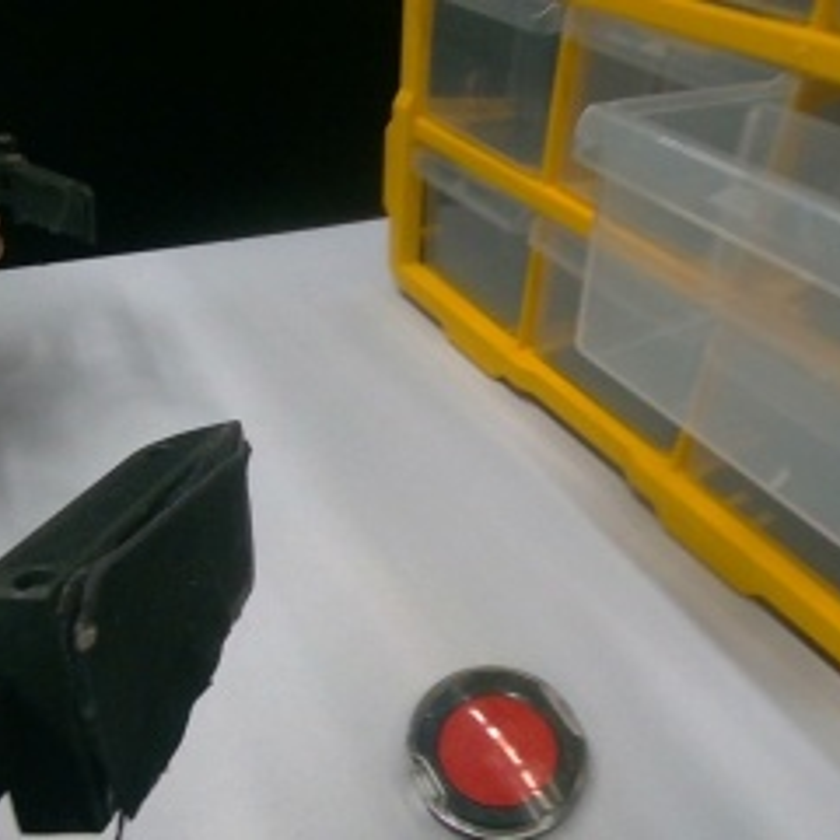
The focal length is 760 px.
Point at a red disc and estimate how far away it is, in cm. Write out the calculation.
Location: (498, 740)
Opposite edges: (456, 708), (538, 790)
Apparent size = √((538 − 456)² + (790 − 708)²) = 116 px
Real size ≈ 3.8 cm
Distance from the camera = focal length × real size ÷ apparent size = 760 × 3.8 ÷ 116 = 24.9 cm
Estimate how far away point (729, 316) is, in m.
0.20
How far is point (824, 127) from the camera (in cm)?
23.1
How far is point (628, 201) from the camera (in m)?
0.22
